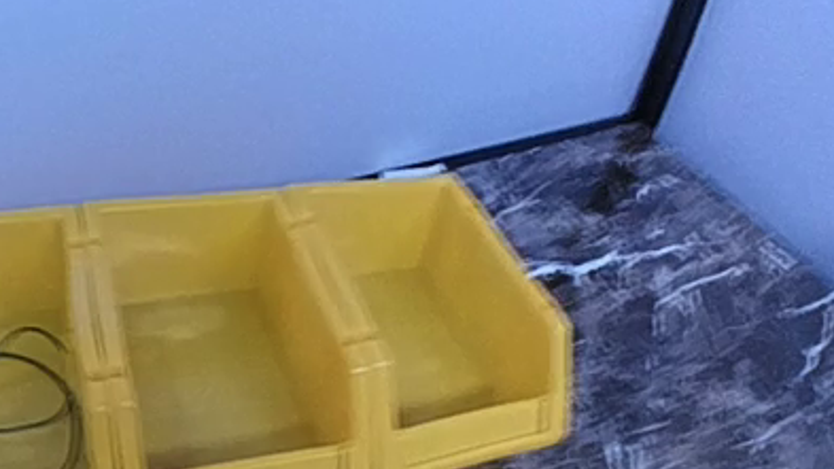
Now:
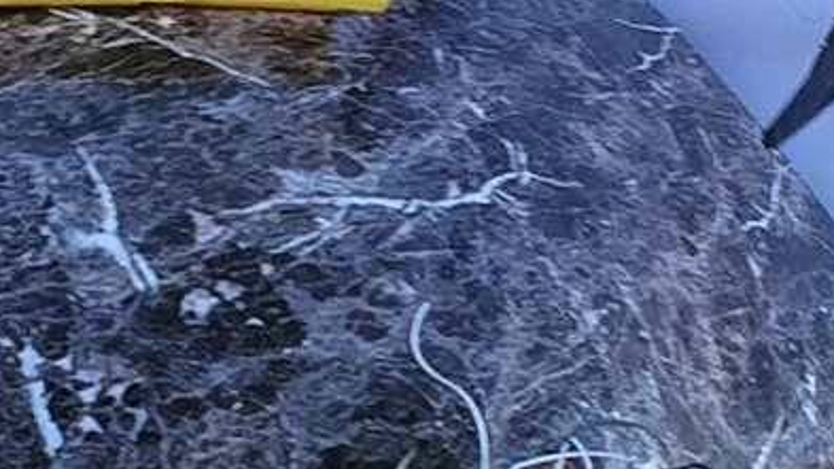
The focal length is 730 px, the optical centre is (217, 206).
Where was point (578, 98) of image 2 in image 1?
[745, 448]
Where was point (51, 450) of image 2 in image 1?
out of view
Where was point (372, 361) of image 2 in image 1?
out of view
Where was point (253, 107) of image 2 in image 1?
out of view
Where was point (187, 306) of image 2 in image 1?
out of view
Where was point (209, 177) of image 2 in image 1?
out of view
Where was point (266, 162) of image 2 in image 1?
out of view
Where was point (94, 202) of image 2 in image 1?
out of view
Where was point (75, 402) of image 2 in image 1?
out of view
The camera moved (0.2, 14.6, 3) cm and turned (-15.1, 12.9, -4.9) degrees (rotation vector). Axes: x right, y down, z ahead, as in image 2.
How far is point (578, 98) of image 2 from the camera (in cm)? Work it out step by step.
Match in image 1: (745, 448)
Lens distortion: too large to triangulate
Estimated depth ~ 45.0 cm
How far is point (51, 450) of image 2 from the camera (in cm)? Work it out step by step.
Match in image 1: out of view, so can't triangulate
Estimated depth ~ 22.1 cm
